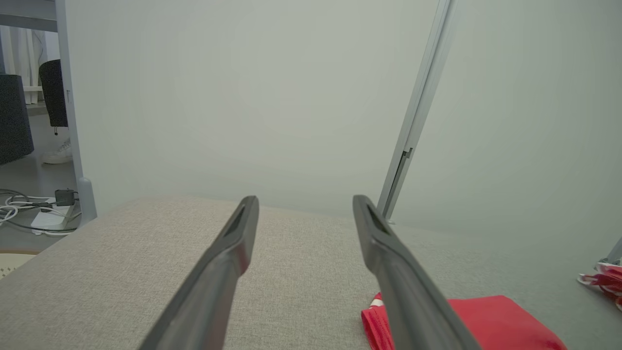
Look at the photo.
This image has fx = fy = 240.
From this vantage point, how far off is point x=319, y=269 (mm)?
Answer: The depth is 330 mm.
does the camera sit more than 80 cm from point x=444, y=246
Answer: No
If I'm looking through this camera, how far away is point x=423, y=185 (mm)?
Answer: 813 mm from the camera.
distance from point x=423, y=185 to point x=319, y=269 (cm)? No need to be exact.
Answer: approx 62 cm
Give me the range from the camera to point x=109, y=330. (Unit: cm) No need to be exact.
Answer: Point x=109, y=330 sits about 21 cm away.
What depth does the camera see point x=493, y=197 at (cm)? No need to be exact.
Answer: Depth: 83 cm.
